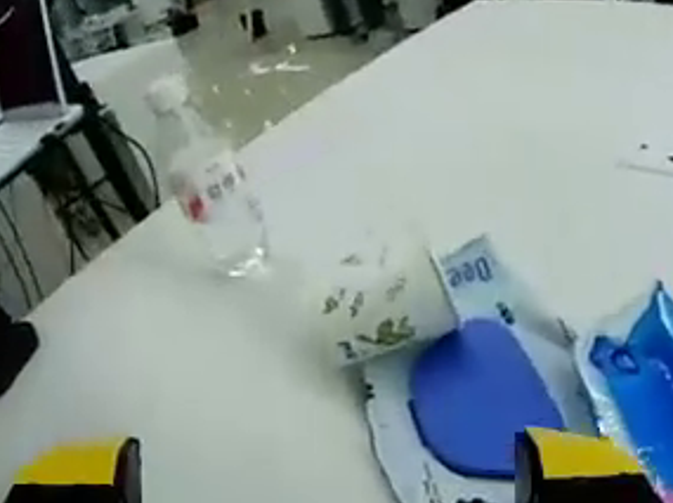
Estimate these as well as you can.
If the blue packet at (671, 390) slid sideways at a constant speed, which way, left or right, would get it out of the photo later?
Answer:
Left.
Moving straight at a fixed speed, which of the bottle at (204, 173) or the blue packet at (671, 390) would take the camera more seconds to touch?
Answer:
The bottle.
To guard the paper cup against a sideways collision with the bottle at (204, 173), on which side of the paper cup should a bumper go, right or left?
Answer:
Left.
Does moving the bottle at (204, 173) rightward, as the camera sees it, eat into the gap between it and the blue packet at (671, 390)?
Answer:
Yes.
